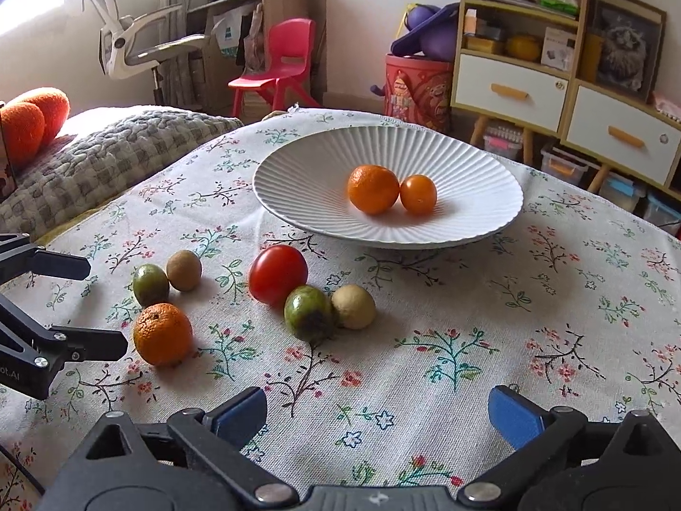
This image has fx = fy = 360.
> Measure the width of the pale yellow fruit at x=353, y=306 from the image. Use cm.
Roughly 2.2 cm
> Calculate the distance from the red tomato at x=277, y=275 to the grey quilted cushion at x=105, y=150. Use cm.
Roughly 35.9 cm
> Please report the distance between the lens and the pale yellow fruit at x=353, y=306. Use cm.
Roughly 18.9 cm
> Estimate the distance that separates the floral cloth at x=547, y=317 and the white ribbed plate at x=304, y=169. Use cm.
Roughly 22.5 cm
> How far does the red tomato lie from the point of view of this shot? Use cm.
Roughly 19.4 cm
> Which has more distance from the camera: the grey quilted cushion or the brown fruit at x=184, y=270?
The grey quilted cushion
